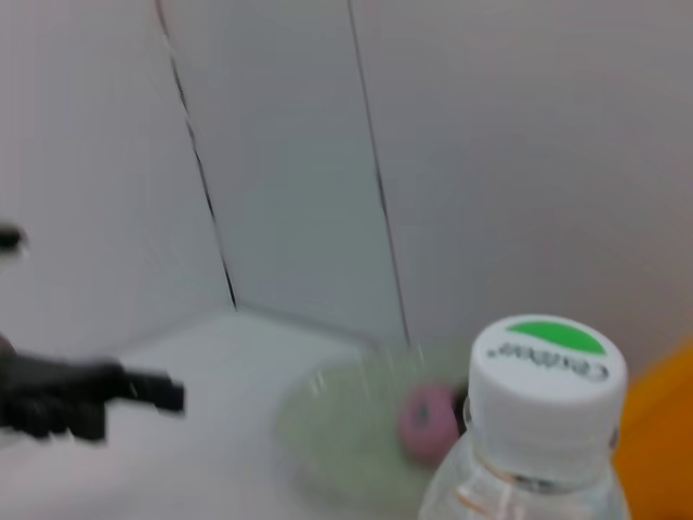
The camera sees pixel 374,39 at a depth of 63.5cm.
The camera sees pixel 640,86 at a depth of 47.5cm.
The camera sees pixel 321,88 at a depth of 71.6cm.
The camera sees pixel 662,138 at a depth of 47.6cm.
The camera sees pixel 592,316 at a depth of 56.5cm.
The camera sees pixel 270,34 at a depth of 74.6cm.
